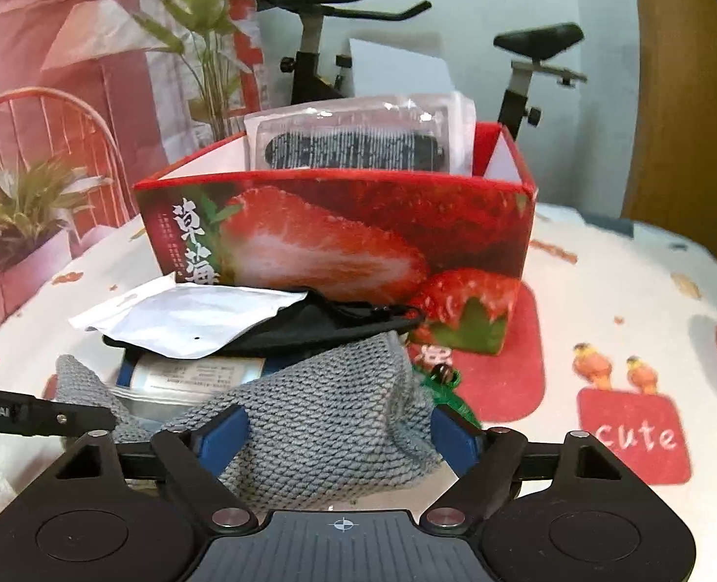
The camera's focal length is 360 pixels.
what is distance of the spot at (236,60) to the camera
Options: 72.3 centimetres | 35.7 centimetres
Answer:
72.3 centimetres
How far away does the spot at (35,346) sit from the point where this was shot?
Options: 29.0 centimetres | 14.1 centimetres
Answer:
29.0 centimetres
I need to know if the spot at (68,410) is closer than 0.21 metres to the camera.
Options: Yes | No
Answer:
Yes
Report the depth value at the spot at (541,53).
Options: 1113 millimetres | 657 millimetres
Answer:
657 millimetres
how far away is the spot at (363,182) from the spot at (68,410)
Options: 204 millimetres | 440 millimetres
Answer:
204 millimetres
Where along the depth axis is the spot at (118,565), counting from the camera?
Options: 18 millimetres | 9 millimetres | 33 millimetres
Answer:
33 millimetres
